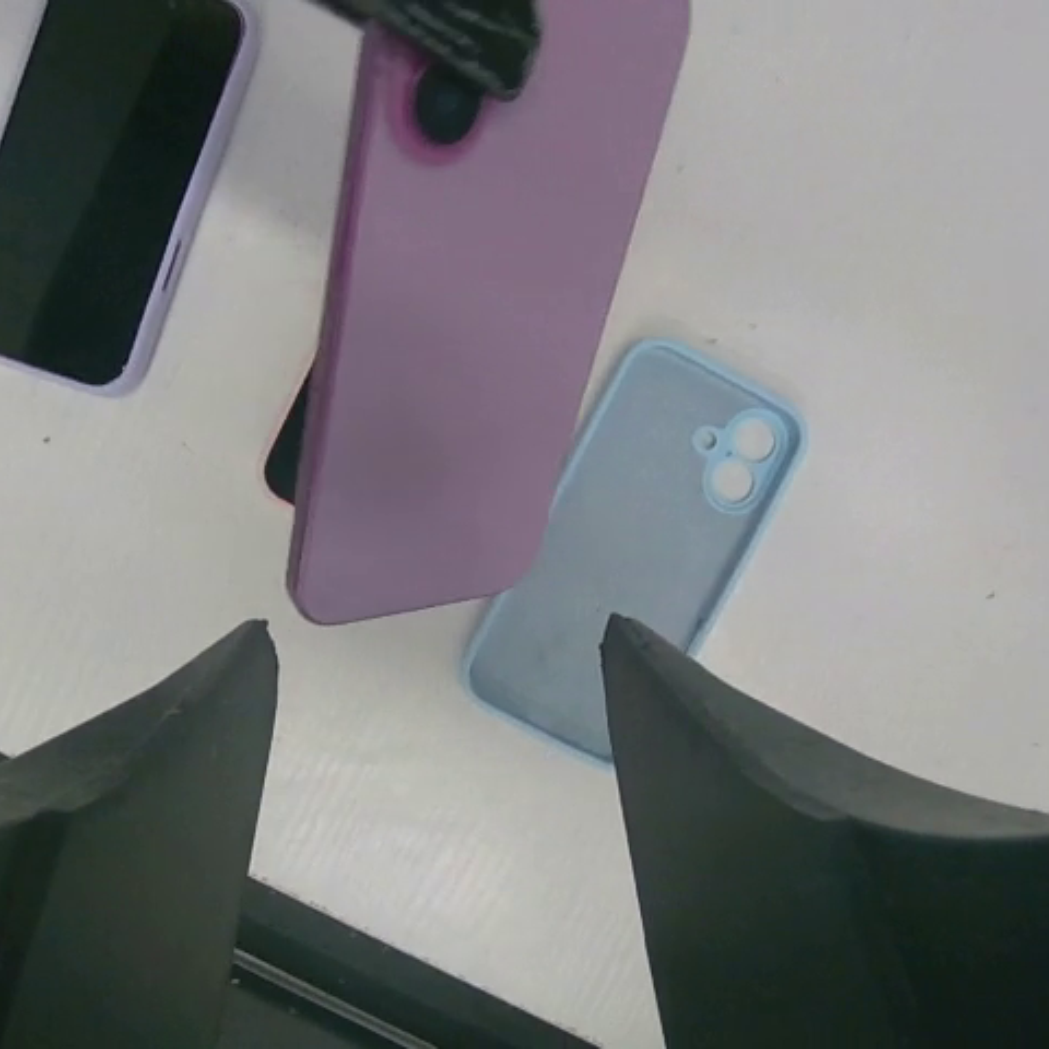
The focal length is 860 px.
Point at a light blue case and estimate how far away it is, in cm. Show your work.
Position in the image: (650, 534)
Edges: (539, 729), (729, 375)
Size in pixels = √((729 − 539)² + (729 − 375)²) = 402 px
Actual size ≈ 15.1 cm
Distance from the camera = focal length × actual size ÷ size in pixels = 860 × 15.1 ÷ 402 = 32.3 cm
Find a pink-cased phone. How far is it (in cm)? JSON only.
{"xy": [484, 213], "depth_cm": 16.3}
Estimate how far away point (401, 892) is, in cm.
32.2
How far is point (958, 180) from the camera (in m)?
0.320
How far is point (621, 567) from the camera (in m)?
0.319
